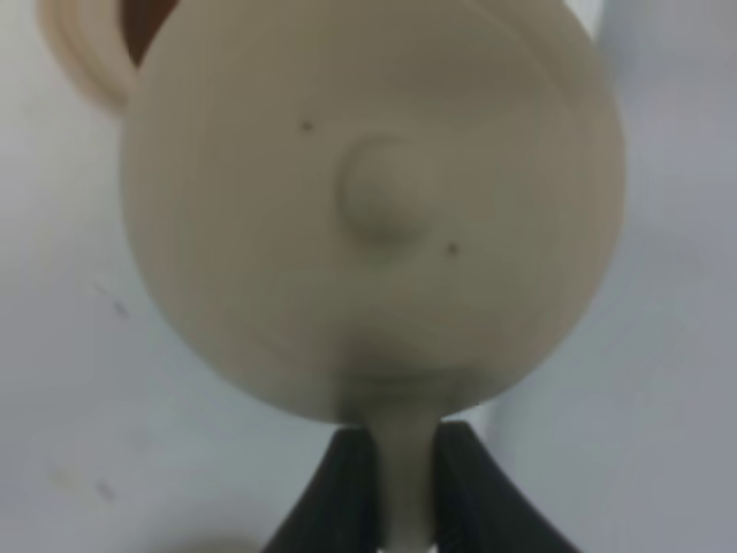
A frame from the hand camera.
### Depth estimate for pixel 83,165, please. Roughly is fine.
It's roughly 22 centimeters from the lens.

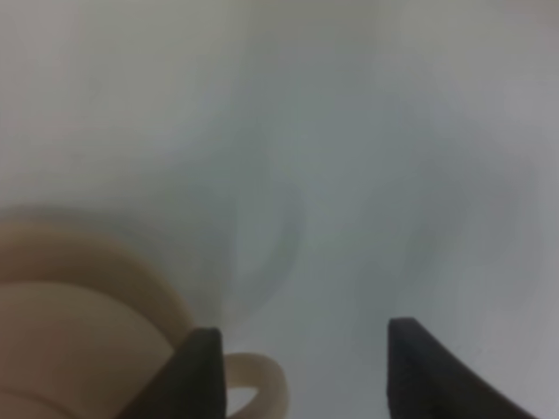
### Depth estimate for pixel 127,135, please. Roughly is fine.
It's roughly 19 centimeters from the lens.

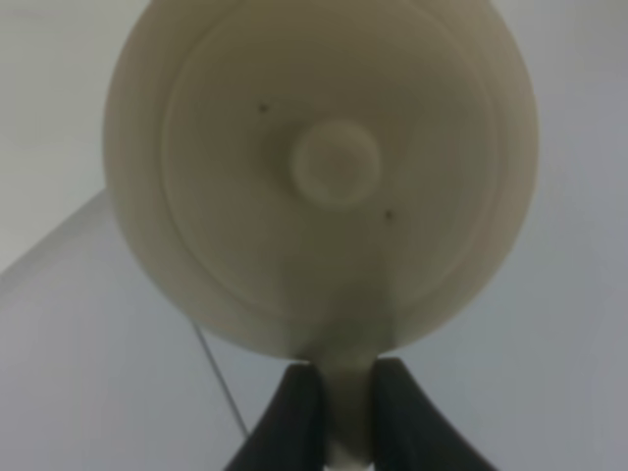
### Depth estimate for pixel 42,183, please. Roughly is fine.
It's roughly 34 centimeters from the lens.

